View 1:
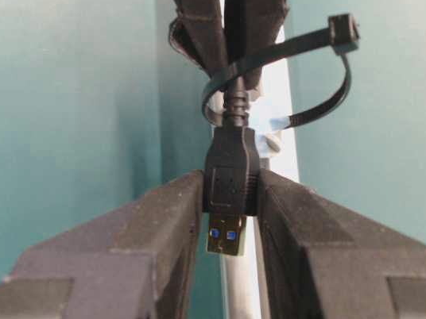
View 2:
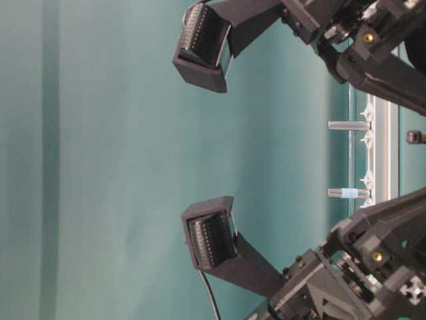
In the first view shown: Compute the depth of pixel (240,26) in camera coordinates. Estimated at 15.1 cm.
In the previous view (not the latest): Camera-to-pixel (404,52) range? Approximately 22.8 cm.
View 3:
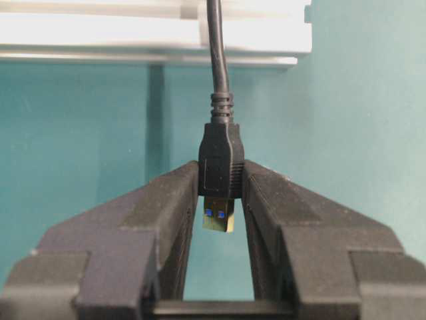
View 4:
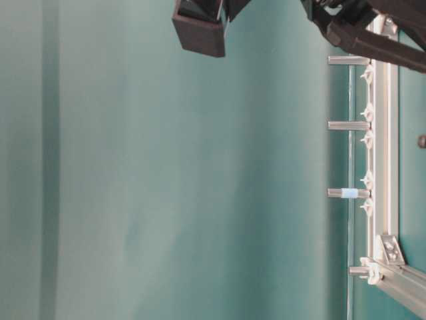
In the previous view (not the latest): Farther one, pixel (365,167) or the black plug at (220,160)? Looks like pixel (365,167).
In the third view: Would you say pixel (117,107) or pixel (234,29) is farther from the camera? It would be pixel (117,107).
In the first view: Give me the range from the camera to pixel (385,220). 20.8 cm or so.
